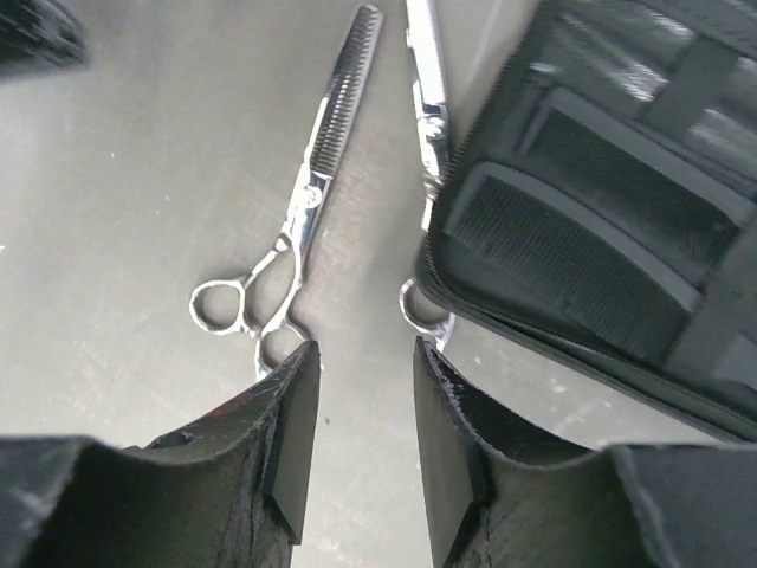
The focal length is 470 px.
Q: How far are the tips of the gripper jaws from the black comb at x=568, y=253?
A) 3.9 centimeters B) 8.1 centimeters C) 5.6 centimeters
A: B)
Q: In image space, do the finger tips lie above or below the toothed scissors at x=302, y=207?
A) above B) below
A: B)
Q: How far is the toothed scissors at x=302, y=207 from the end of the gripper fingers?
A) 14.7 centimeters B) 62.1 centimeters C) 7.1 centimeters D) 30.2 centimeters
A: C)
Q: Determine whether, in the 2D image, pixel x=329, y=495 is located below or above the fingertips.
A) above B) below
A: B)
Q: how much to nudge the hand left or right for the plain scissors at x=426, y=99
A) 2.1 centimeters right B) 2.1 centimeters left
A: A)
